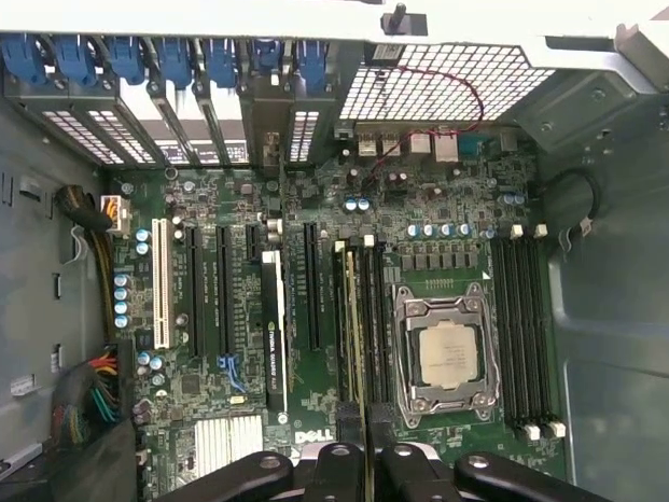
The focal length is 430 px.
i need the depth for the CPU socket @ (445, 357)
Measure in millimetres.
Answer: approximately 307 millimetres
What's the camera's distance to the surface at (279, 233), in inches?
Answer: approximately 9.6 inches
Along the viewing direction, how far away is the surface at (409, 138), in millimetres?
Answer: approximately 301 millimetres
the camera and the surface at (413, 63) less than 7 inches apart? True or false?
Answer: false
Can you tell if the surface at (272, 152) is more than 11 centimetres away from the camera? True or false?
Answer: true
